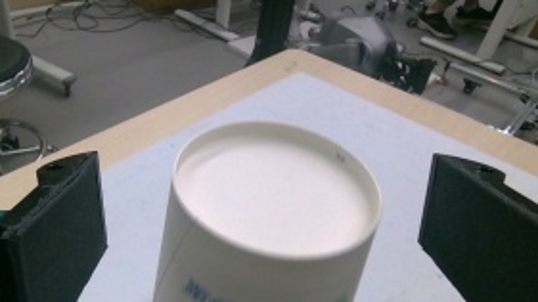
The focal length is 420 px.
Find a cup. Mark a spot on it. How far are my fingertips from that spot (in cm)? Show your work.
Where the fingertips would meet: pixel (261, 198), depth ≈ 11.4 cm
Cup: pixel (274, 205), depth ≈ 10.1 cm
Forward = object depth − fingertip depth = 10.1 − 11.4 = -1.3 cm
Right of the fingertips ≈ 0.2 cm
Down from the fingertips ≈ 0.1 cm
Straight-line distance = √(forward² + right² + down²) = √((-1.3)² + 0.2² + 0.1²) = 1.3 cm
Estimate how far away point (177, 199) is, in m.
0.10
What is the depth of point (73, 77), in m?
1.66
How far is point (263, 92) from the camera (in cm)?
53.5
